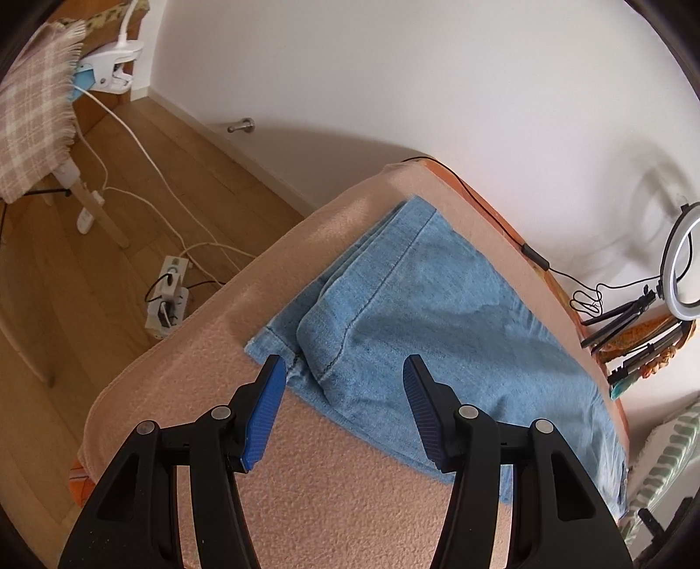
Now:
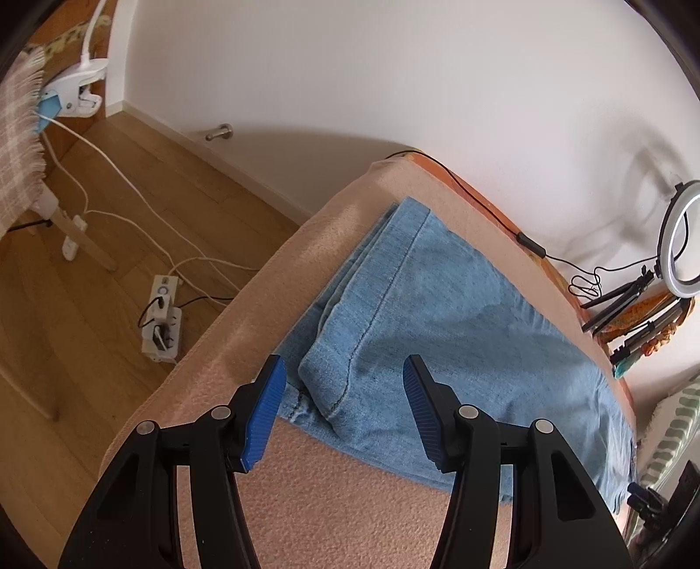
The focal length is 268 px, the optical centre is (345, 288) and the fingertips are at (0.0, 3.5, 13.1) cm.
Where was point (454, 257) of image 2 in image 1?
[456, 254]
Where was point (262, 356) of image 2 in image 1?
[264, 321]
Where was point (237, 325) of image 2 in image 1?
[244, 289]
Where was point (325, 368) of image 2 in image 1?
[322, 329]
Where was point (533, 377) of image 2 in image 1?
[526, 376]
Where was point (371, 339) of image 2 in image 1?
[368, 315]
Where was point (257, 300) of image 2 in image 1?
[266, 270]
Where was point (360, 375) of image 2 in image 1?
[355, 344]
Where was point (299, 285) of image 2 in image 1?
[306, 261]
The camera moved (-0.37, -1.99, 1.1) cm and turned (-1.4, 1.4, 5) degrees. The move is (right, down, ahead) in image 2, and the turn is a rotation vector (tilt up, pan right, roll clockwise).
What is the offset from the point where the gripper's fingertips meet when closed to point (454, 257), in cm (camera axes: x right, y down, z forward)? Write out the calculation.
Same point in image 1: (456, 254)
Lens distortion: small
With the camera's turn undone = (456, 254) rotated by (1.4, -1.4, -5) degrees = (445, 238)
Parallax in y = 238 − 257 = -19 px
Pixels from centre = 238 − 288 = -50 px
Depth = (focal length × move down − pixels from centre × move ahead) / parallax = (268 × (-1.99) − (-50) × 1.1) / (-19) = (-533.32 − (-55)) / (-19) = -478.32 / (-19) = 25.2 cm
Right of the camera ≈ 11.0 cm
Down from the camera ≈ -3.1 cm
From the fingertips = (right, down, depth) − fingertips = (11.0, -3.1, 25.2) − (0.0, 3.5, 13.1) = (11.0, -6.6, 12.1) cm
Between the fingers? no
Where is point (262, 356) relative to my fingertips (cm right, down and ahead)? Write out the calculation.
Same point in image 1: (264, 321)
Lens distortion: too large to triangulate
Depth ≈ 14.6 cm
Right of the camera ≈ -4.8 cm
Down from the camera ≈ 3.9 cm
From the fingertips = (right, down, depth) − fingertips = (-4.8, 3.9, 14.6) − (0.0, 3.5, 13.1) = (-4.8, 0.4, 1.5) cm
Between the fingers? maybe
